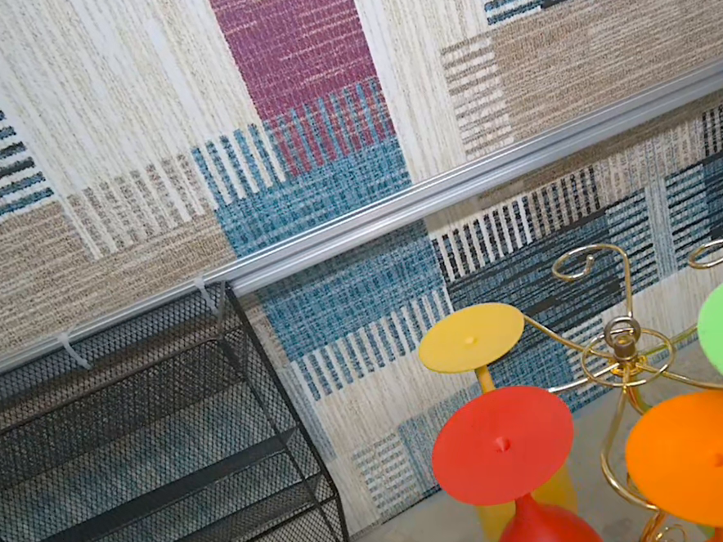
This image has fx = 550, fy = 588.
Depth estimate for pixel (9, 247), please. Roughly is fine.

602 mm

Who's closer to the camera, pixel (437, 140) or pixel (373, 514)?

pixel (437, 140)

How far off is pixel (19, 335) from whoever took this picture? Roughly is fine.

625 mm

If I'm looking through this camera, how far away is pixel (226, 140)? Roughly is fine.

612 mm

